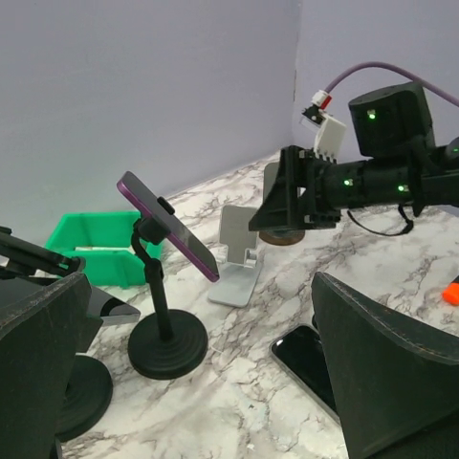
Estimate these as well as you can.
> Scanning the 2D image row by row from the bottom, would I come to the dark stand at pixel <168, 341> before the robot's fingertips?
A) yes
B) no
A) yes
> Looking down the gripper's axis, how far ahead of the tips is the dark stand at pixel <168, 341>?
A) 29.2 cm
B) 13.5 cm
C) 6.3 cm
B) 13.5 cm
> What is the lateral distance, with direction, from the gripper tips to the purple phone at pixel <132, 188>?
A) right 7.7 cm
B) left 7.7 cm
B) left 7.7 cm
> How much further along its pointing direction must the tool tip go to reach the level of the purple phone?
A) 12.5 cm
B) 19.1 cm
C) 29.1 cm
B) 19.1 cm
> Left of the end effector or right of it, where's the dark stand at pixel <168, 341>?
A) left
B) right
A) left
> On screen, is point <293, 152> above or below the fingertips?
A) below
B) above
B) above
